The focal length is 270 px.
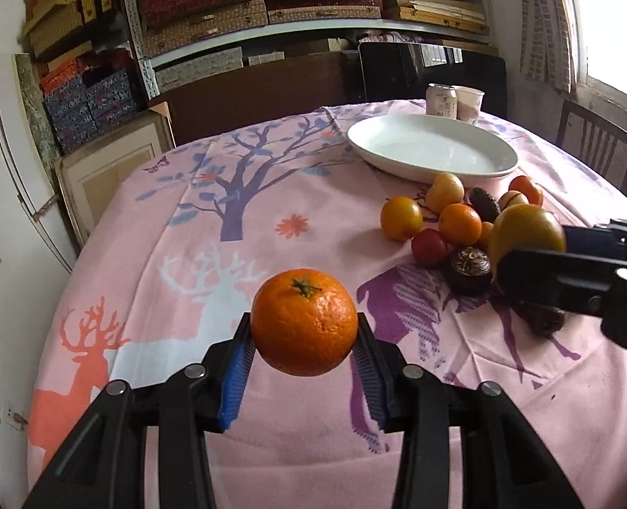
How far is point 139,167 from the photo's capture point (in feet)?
1.669

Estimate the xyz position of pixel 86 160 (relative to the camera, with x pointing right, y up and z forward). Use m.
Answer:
(-1.014, 0.424, 0.843)

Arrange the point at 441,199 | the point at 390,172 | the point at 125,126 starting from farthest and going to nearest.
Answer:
the point at 125,126, the point at 390,172, the point at 441,199

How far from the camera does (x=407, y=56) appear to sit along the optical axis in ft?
3.081

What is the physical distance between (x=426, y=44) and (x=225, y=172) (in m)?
1.214

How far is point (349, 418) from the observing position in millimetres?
130

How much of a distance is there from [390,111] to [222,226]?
494 millimetres

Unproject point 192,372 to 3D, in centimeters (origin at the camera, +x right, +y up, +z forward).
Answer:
(-3.7, -3.7, 7.3)

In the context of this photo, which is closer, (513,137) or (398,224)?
(398,224)

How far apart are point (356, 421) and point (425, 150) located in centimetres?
37.0

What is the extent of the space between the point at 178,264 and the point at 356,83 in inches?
46.41

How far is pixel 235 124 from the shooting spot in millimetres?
1036

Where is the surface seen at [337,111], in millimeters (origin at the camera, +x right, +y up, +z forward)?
(61, 341, 583)

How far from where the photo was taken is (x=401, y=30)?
1006mm

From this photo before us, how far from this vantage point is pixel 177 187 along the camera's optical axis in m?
0.375

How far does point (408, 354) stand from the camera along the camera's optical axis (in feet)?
0.509

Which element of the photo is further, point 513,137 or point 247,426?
point 513,137

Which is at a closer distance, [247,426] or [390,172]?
[247,426]

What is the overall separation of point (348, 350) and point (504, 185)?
33.0cm

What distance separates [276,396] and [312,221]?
0.170m

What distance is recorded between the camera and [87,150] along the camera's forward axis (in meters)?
0.833

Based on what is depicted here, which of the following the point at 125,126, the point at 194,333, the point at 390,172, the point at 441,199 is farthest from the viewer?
the point at 125,126

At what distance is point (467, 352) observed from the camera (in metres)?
0.147
